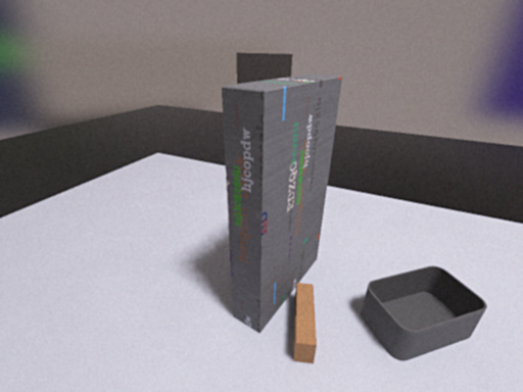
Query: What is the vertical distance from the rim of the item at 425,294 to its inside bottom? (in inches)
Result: 1.4
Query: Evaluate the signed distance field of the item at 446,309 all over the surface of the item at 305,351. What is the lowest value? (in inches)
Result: 1.9
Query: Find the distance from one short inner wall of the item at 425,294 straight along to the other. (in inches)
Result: 3.4
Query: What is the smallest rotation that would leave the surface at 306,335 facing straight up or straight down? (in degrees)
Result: 0
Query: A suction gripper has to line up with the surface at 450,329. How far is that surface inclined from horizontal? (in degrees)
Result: 90
